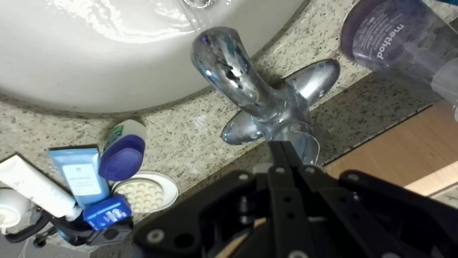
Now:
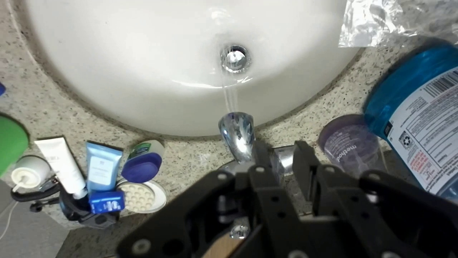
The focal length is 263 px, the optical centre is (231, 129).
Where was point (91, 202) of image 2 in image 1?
[87, 219]
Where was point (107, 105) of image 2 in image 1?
[52, 95]
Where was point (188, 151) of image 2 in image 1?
[177, 120]
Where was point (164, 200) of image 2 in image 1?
[175, 189]
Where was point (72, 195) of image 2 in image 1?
[64, 218]
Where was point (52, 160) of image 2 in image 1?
[17, 186]
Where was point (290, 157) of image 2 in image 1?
[309, 82]
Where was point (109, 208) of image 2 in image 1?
[113, 219]
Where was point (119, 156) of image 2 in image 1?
[96, 155]
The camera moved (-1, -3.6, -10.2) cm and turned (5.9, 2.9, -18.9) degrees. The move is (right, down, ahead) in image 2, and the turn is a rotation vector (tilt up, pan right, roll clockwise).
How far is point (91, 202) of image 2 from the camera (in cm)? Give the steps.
Match in image 1: (87, 219)
Lens distortion: small
Without the rotation = (87, 219) rotated by (-5.9, -2.9, 18.9) degrees = (37, 195)
Parallax in x = 37 - 91 = -54 px
Pixels from centre = 37 - 231 = -194 px
Depth = (focal length · move right - pixels from centre · move ahead) / parallax = (263 · (-1) - (-194) · (-10.2)) / (-54) = (-263 - 1978.8) / (-54) = -2241.8 / (-54) = 41.5 cm
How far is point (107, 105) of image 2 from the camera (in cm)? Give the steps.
Match in image 1: (52, 95)
Lens distortion: small
Without the rotation = (52, 95) rotated by (-5.9, -2.9, 18.9) degrees = (53, 62)
Parallax in x = 53 - 107 = -54 px
Pixels from centre = 53 - 231 = -178 px
Depth = (focal length · move right - pixels from centre · move ahead) / parallax = (263 · (-1) - (-178) · (-10.2)) / (-54) = (-263 - 1815.6) / (-54) = -2078.6 / (-54) = 38.5 cm
